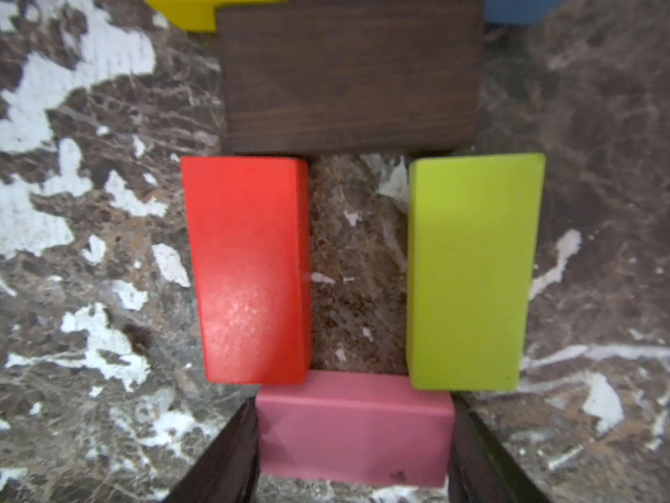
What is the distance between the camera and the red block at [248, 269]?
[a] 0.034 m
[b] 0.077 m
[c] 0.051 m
[b]
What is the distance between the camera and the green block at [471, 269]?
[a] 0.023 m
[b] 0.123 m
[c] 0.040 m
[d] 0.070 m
[d]
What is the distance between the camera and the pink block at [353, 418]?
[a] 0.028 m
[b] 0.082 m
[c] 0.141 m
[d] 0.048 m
[b]
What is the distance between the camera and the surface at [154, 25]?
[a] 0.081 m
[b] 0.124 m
[a]
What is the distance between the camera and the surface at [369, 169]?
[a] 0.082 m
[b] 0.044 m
[a]
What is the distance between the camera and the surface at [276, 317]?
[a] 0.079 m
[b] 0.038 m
[a]
